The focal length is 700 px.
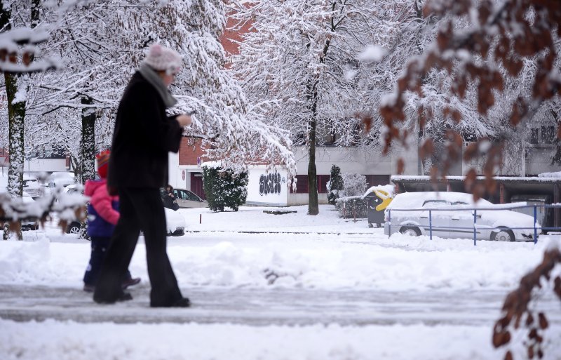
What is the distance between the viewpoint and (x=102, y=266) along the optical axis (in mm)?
5312

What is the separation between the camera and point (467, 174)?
11.8 ft

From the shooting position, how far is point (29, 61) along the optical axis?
4.62 meters

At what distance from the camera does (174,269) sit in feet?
22.2

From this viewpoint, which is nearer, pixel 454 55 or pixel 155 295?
pixel 454 55

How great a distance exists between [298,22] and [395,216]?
37.2ft

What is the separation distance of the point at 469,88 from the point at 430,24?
405 cm

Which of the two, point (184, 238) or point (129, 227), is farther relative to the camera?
point (184, 238)

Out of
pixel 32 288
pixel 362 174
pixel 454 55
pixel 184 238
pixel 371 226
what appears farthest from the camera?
pixel 362 174

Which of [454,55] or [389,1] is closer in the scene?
[454,55]

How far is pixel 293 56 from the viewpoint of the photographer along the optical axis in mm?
31219

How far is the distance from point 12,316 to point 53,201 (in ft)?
3.65

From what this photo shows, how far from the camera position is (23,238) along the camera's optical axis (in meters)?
17.9

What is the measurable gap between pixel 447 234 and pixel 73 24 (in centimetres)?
1174

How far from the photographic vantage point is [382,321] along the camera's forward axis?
4723 mm

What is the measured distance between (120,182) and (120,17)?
11909mm

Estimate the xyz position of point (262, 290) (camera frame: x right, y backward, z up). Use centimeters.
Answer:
(-15, -592, -94)

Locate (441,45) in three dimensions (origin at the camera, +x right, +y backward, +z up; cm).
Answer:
(75, -323, 62)

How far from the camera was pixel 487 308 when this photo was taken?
17.0ft

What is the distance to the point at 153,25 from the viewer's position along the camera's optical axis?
55.3ft

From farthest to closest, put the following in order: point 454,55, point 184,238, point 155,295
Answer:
point 184,238 > point 155,295 > point 454,55

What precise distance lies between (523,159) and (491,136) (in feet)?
19.8

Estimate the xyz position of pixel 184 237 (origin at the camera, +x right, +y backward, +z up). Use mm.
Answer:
(-3106, -22594, -1866)
